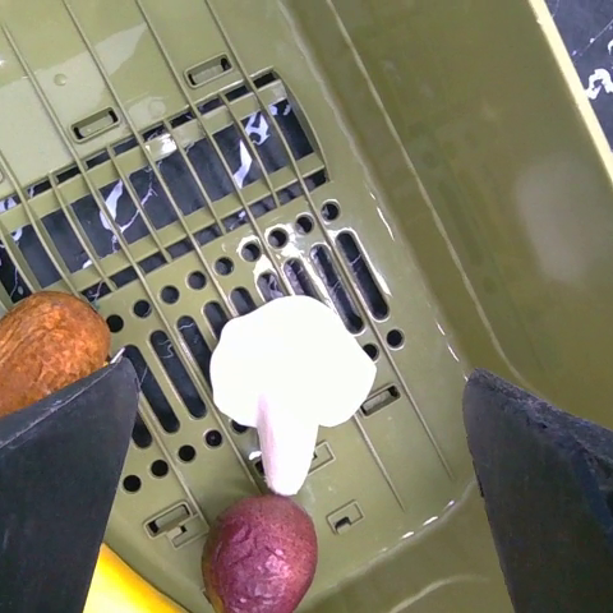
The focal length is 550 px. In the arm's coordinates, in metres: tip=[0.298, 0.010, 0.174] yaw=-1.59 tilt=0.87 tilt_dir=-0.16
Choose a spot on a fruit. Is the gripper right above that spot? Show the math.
Fruit: pixel (259, 556)
Spot straight below the gripper: (261, 347)
Error right in the picture ≈ -0.003 m
Error up in the picture ≈ -0.089 m
Picture right, in the arm's axes = (cos(yaw), sin(yaw)) = (cos(-1.59), sin(-1.59)) = (-0.019, -1.000)
Picture up, in the arm's axes = (-sin(yaw), cos(yaw)) = (1.000, -0.019)
Move = error right × picture right + error up × picture up = -0.003 × (-0.019, -1.000) + (-0.089) × (1.000, -0.019) = (-0.089, 0.005) m
Goal = tip + move = (0.298, 0.010) + (-0.089, 0.005) = (0.209, 0.015) m
Distance to move = √((-0.089)² + 0.005²) = 0.089 m
Lined up (within 0.02 m)? 0.089 ≥ 0.02, so no
